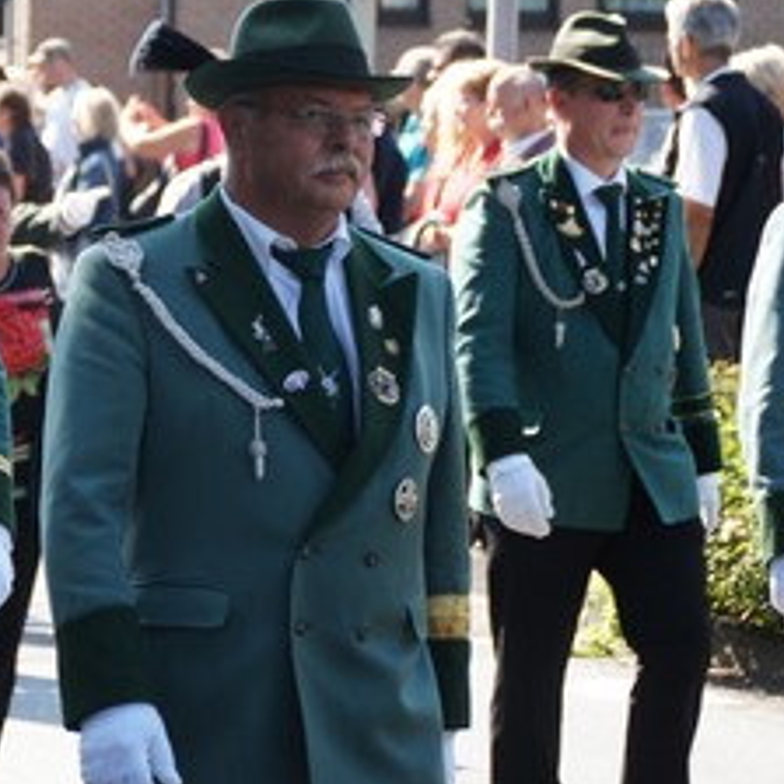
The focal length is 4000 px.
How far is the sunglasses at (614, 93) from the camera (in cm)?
852.0
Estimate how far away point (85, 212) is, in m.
11.450
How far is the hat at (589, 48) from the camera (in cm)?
795.0
